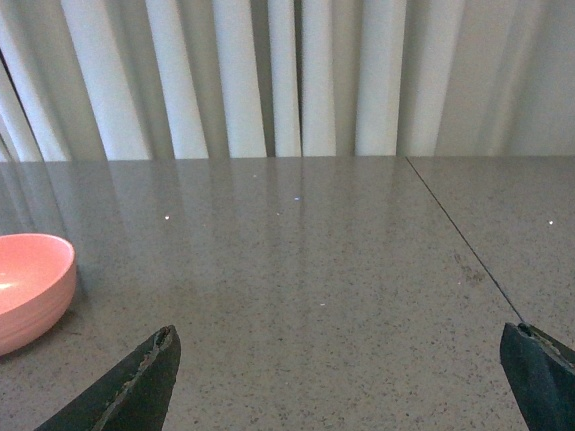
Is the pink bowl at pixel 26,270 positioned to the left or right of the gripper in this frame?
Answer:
left
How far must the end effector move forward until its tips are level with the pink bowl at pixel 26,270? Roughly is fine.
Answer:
~234 mm
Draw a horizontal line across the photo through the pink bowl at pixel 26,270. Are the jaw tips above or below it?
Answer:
below
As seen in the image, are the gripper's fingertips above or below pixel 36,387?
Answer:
above
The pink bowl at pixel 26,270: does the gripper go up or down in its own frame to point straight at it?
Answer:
down
